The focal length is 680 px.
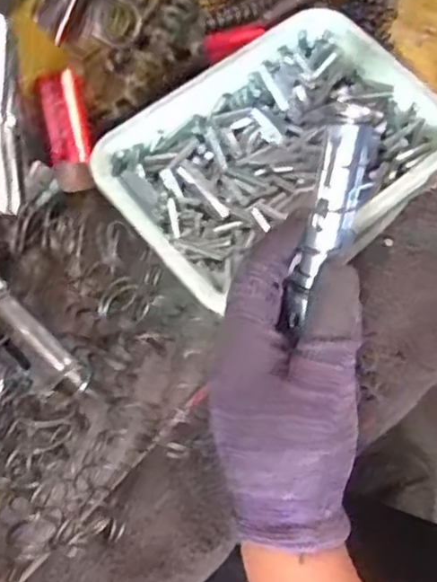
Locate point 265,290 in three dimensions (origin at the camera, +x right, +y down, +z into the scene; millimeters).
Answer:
(20, 1, 281)

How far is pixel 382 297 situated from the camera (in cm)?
37.5

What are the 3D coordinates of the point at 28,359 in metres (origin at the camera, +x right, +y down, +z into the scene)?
(-0.084, 0.033, 0.315)

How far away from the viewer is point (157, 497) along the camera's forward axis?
33.3cm

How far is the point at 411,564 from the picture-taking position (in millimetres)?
471

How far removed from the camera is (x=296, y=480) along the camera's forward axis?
0.909 feet

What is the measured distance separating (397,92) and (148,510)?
0.27 meters

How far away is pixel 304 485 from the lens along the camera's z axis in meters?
0.28

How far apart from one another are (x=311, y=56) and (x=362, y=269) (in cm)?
13.4

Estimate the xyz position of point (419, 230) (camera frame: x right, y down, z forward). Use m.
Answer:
(0.118, -0.034, 0.392)

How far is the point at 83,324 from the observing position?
36.3 centimetres

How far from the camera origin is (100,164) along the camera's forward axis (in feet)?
1.22

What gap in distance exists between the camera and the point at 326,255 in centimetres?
28.4

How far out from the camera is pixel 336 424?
0.27m
